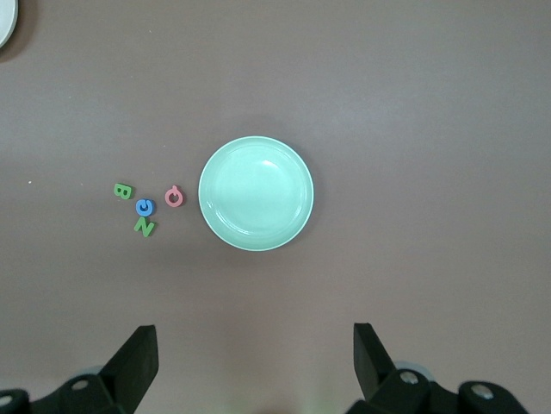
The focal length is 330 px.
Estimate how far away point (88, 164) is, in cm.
60.3
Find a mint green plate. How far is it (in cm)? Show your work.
Position in the image: (255, 183)
Edges: (215, 152), (296, 234)
Apparent size = √((296 - 215)² + (234 - 152)²) = 115 px
Real size ≈ 19.8 cm
Depth = focal length × real size / apparent size = 330 × 19.8 / 115 = 56.8 cm
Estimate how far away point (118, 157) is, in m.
0.60
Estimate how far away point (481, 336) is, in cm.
62.0
